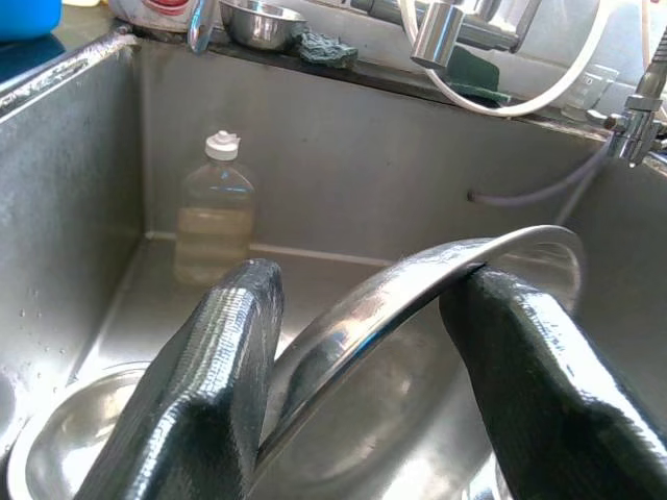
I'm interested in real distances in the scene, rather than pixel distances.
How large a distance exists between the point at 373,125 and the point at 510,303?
0.395m

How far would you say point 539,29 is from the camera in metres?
0.458

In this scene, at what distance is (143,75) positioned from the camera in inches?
14.99

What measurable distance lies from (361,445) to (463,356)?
3.85 inches

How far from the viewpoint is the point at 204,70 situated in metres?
0.390

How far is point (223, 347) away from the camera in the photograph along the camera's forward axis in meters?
0.062

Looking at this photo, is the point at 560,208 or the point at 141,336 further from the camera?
the point at 560,208

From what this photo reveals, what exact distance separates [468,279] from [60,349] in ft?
1.001

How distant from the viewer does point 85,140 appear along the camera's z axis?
0.284 metres

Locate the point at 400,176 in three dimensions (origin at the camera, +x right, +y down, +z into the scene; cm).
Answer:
(7.5, -8.2, 48.2)

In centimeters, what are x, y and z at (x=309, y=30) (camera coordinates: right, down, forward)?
(-2.7, -21.8, 41.6)

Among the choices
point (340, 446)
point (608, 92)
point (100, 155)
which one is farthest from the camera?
point (608, 92)

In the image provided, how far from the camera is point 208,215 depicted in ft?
1.355

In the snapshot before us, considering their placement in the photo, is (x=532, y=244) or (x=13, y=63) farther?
(x=13, y=63)

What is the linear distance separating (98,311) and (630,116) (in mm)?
485

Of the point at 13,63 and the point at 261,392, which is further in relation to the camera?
the point at 13,63

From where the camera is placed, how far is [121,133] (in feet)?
1.153

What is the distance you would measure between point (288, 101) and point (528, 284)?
1.251 ft

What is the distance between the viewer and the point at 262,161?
451 mm

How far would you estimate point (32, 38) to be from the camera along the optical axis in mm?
266

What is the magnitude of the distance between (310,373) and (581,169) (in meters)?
0.525

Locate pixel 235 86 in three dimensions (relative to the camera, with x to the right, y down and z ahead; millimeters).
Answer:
(-98, -156, 402)

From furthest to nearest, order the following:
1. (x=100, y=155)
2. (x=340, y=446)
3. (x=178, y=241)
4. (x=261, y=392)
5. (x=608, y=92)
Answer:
(x=608, y=92) → (x=178, y=241) → (x=100, y=155) → (x=340, y=446) → (x=261, y=392)
